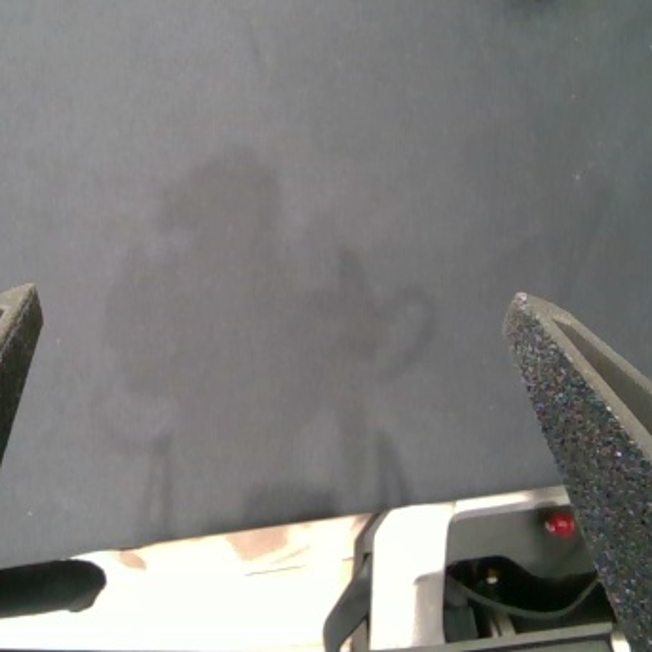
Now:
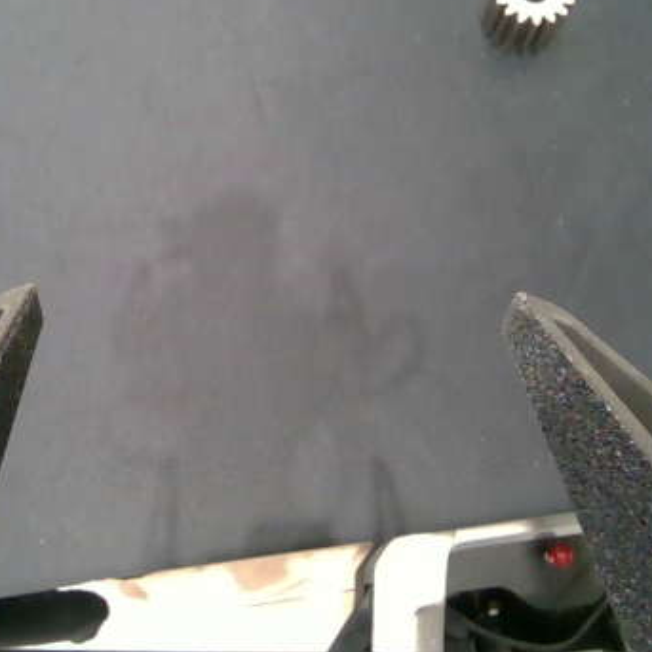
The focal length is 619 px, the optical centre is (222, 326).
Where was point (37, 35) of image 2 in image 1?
out of view
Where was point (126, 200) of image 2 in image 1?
[116, 155]
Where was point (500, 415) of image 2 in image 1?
[511, 381]
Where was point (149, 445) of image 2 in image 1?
[142, 413]
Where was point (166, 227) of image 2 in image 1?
[158, 183]
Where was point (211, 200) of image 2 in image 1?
[207, 154]
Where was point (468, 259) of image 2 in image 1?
[479, 216]
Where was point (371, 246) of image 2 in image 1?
[376, 202]
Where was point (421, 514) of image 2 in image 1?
[425, 484]
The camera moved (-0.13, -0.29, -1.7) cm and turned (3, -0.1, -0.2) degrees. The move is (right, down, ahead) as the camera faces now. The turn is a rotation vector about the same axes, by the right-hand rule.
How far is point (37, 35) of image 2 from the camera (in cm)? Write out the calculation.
Match in image 1: out of view, so can't triangulate
Depth ~ 38.7 cm
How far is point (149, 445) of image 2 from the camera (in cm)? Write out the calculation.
Match in image 1: (142, 413)
Lens distortion: small
With the camera's turn undone = (142, 413) rotated by (-3, 0.1, 0.2) degrees = (142, 446)
Parallax in x = 142 - 149 = -7 px, too small to triangulate
Depth ~ 31.8 cm
